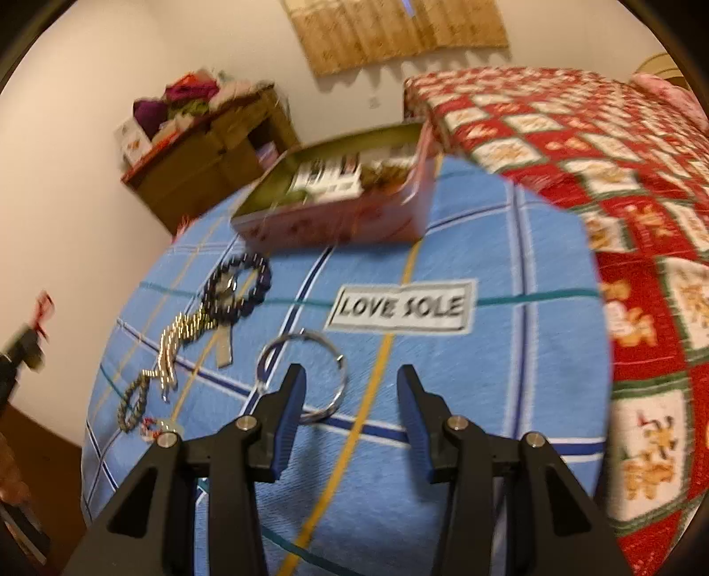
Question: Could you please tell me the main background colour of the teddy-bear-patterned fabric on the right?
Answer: Red

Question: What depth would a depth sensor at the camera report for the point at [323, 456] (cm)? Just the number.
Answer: 12.7

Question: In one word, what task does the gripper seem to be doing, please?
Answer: Grasping

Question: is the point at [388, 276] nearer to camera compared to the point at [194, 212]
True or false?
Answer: True.

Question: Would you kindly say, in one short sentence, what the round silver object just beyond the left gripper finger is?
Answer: It is a silver ring-shaped bangle.

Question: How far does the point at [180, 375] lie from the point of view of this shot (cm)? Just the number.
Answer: 21.3

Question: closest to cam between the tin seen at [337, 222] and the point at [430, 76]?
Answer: tin seen at [337, 222]

